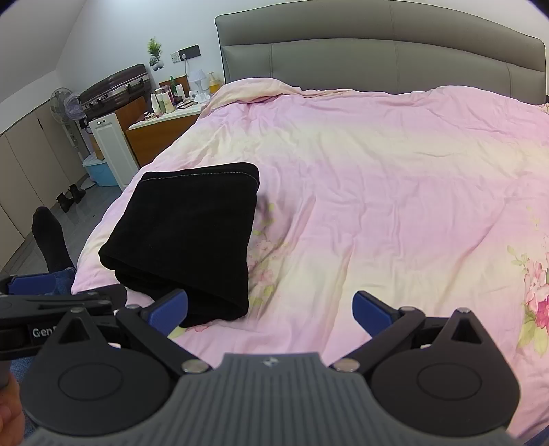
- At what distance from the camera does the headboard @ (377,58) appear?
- 93.4 cm.
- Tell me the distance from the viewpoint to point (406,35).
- About 82.1 cm.
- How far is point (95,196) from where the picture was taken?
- Point (95,196) sits about 216.4 cm away.
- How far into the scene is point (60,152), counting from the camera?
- That's 190.8 cm.
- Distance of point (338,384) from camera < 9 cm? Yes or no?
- yes
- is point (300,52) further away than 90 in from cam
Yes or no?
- no
